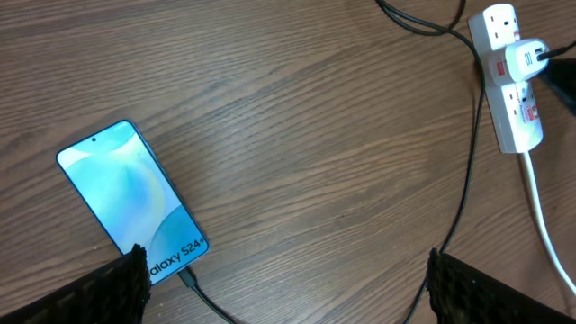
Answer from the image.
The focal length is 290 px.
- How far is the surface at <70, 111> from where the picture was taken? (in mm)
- 276 millimeters
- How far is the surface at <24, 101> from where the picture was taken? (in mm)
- 266 millimeters
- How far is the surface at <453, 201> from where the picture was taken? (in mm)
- 410 millimeters
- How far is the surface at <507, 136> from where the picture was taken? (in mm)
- 415 millimeters
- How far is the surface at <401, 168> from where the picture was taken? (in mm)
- 384 millimeters
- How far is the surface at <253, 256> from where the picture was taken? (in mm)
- 331 millimeters
